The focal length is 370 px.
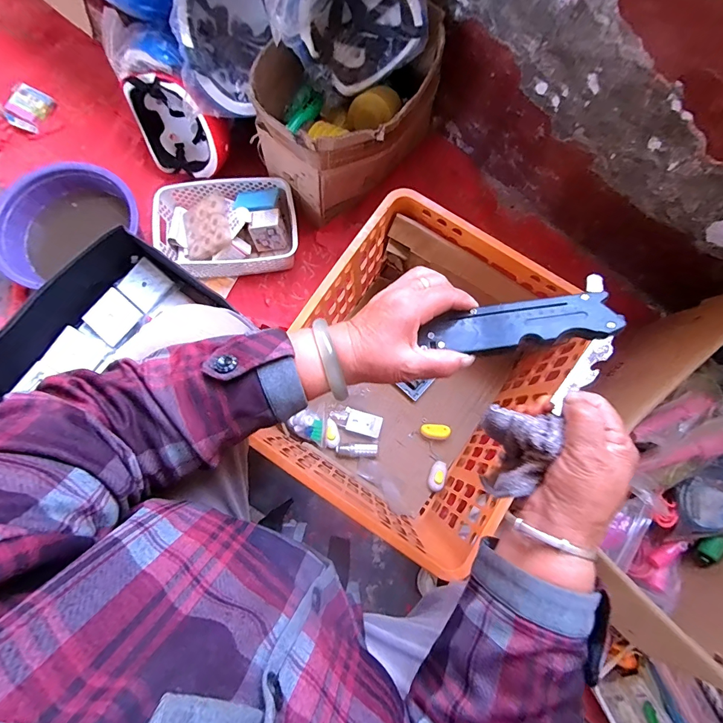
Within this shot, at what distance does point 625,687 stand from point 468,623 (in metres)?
0.657

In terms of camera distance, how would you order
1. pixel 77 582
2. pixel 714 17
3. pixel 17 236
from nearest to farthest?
pixel 77 582 → pixel 714 17 → pixel 17 236

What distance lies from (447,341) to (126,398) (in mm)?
258

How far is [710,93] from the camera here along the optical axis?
0.540m

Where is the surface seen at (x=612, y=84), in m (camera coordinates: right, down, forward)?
(0.409, -0.452, 0.609)

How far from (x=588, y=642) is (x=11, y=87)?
5.054 feet

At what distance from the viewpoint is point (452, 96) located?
83.7 cm

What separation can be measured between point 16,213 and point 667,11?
1.199 metres

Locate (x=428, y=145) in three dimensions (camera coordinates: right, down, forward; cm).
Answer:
(16.6, -53.7, 93.1)

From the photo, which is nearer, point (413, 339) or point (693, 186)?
point (413, 339)

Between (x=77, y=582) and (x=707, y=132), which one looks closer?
(x=77, y=582)

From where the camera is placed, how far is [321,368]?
0.308 metres

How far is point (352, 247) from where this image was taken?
1.935 feet

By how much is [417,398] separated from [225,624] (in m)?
0.631

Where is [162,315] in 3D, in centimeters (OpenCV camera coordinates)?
(-41.7, -9.5, 78.2)

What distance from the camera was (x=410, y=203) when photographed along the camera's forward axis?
0.611 metres

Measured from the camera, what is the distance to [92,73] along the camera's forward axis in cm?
96.2

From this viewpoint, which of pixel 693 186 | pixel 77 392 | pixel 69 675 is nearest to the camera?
pixel 69 675

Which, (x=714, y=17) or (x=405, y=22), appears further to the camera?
(x=405, y=22)

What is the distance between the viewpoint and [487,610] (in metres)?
0.282

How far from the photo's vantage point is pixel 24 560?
17.2cm

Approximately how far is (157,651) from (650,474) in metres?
0.717

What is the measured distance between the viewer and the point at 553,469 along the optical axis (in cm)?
27.1
